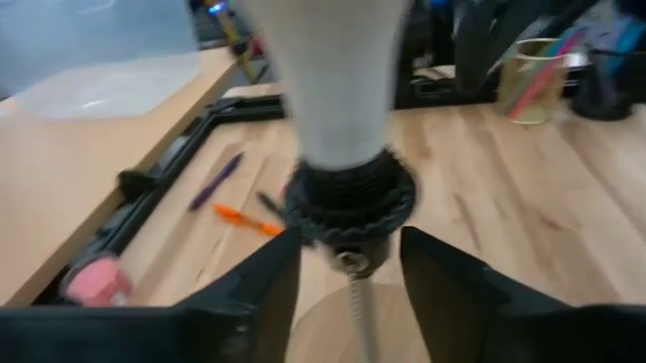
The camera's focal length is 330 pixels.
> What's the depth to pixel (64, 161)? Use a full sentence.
The distance between the lens and pixel (64, 161) is 0.603m.
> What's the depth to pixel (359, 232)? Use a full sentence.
The distance between the lens and pixel (359, 232) is 0.101m.
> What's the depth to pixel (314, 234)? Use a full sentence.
The distance between the lens and pixel (314, 234) is 0.104m.
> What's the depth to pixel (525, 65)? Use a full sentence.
The distance between the lens and pixel (525, 65) is 0.441m.
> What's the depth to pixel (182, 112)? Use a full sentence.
The distance between the lens and pixel (182, 112) is 0.689m.
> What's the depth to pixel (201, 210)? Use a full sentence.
The distance between the lens and pixel (201, 210) is 0.449m.
